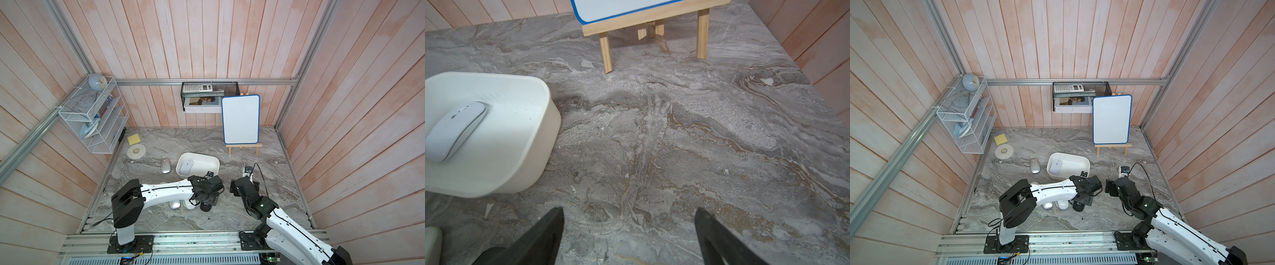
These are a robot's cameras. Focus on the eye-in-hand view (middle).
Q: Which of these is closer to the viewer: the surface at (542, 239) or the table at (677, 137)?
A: The surface at (542, 239).
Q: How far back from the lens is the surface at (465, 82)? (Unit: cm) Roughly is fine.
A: 26cm.
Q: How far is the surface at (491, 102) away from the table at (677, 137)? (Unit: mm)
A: 359mm.
